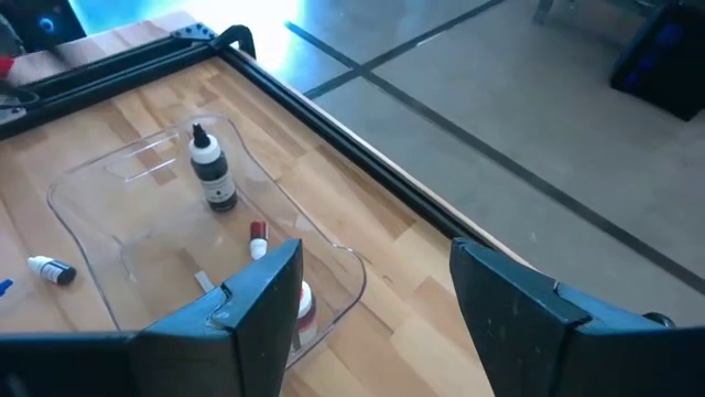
Which way should the tray at pixel 128,205 be pushed to move it toward the nearest side edge of the photo, left or right?
Left.
If the arm reached for the image centre instead of the tray at pixel 128,205, which way would it be off from the tray at pixel 128,205, right or left?
Right.
If every pixel's x were replaced by width minus x, which side would the taller dark bottle at pixel 209,161 land on, right or left?
Right.
